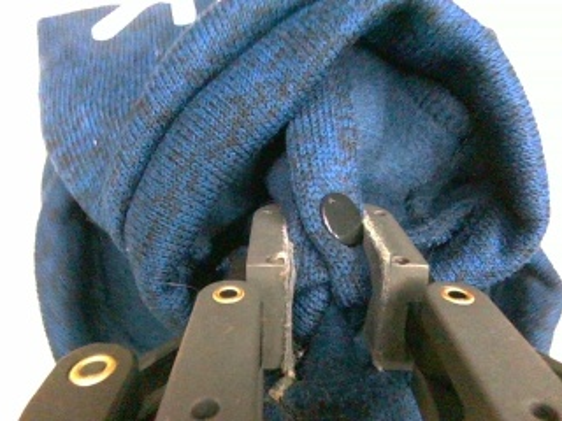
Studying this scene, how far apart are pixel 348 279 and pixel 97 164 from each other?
2.80 inches

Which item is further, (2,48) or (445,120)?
(2,48)

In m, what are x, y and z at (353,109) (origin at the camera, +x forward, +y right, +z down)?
(0.093, 0.018, -0.025)

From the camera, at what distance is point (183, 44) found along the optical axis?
0.084 metres

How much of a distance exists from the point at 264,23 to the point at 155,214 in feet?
0.162

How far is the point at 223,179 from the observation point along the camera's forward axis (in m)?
0.086

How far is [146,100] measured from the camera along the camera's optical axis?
8.6 centimetres

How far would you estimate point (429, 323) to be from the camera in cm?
6.7

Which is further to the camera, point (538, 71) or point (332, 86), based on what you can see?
point (538, 71)

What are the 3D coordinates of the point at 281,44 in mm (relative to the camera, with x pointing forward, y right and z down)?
(83, 0, -36)

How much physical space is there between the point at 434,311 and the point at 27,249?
0.155 meters

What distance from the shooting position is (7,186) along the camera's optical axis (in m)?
0.158

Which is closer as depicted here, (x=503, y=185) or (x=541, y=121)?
(x=503, y=185)

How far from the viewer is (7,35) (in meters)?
0.179

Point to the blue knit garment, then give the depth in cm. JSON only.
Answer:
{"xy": [406, 132], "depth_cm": 10.2}

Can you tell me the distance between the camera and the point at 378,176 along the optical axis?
10.2 cm

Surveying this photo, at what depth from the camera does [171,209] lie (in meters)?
0.087
